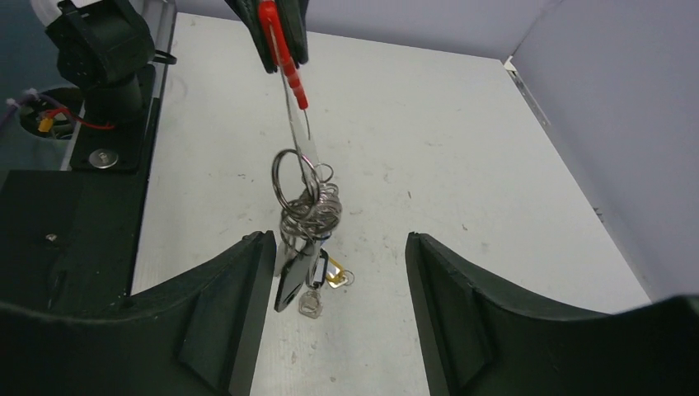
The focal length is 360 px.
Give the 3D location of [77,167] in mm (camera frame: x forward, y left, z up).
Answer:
(406, 310, 35)

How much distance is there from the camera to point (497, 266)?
49.7 cm

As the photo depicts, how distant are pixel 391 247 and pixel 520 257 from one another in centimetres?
20.2

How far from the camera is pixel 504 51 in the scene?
33.59 inches

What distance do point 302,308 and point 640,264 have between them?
57.1 centimetres

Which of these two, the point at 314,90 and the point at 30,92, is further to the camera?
the point at 314,90

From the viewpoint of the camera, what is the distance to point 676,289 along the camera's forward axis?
1.792 ft

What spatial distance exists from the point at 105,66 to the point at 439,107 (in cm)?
52.8

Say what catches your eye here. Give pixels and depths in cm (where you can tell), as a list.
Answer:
- silvery key (311, 303): 39.5 cm
- grey strip (302, 140)
- black tag (293, 285)
- yellow tag (335, 278): 41.9 cm

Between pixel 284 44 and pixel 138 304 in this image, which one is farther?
pixel 284 44

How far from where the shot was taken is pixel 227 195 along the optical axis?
44.5 cm

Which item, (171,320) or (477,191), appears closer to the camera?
(171,320)

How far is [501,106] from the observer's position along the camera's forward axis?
742 millimetres

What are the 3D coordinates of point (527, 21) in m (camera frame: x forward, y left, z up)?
(0.789, -0.403, 0.393)

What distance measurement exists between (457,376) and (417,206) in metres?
0.440

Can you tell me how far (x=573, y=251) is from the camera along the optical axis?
557mm

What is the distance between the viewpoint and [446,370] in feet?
0.315

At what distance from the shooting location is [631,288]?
0.545 metres
